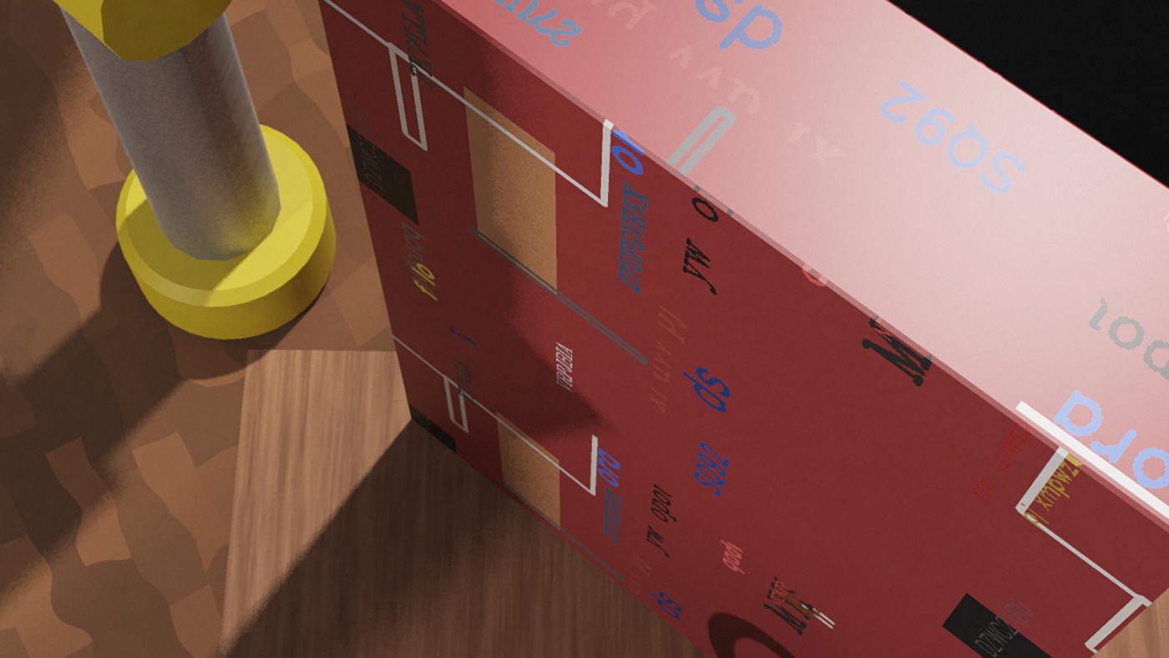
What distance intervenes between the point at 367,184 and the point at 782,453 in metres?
0.13

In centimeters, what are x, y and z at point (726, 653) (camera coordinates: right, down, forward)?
(4.4, 10.0, 56.6)

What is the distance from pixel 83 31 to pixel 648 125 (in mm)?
208

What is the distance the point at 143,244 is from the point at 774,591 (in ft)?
0.81

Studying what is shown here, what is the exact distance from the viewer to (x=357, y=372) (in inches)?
24.54

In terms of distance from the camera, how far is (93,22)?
441mm

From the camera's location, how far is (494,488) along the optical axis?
607 mm

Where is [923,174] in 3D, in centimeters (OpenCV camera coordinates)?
(6.1, -2.8, 33.2)

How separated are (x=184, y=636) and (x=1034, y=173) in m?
0.35

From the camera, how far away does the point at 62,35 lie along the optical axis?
676 mm

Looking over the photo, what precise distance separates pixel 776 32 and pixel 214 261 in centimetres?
30.3

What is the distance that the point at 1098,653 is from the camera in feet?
1.93

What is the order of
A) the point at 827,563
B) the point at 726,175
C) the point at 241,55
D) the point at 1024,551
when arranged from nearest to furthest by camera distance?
the point at 726,175 → the point at 1024,551 → the point at 827,563 → the point at 241,55

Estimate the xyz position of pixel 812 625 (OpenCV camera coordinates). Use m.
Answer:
(0.060, 0.078, 0.483)

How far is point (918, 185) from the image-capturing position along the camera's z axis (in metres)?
0.33

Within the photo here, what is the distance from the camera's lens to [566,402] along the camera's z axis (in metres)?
0.48

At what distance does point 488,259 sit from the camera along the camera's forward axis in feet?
1.44

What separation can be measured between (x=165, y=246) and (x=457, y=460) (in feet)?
0.39

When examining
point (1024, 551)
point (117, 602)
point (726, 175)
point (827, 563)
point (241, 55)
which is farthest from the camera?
point (241, 55)

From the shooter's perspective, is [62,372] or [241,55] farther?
[241,55]

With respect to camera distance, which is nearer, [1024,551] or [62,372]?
[1024,551]

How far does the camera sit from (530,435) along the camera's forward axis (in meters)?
0.53
